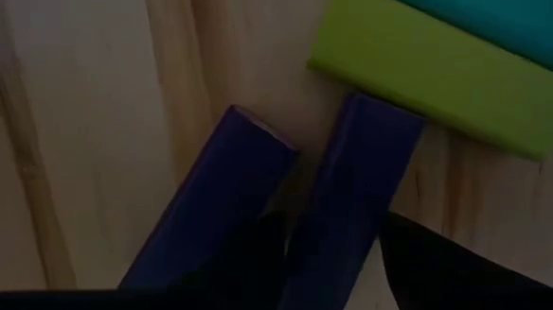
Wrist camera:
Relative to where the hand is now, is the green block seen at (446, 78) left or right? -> right
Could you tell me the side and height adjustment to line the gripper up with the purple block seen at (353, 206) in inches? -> 0.2 inches right, 0.6 inches up
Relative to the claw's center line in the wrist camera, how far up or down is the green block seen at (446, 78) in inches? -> 2.0 inches up
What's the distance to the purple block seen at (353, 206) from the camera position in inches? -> approximately 3.5 inches
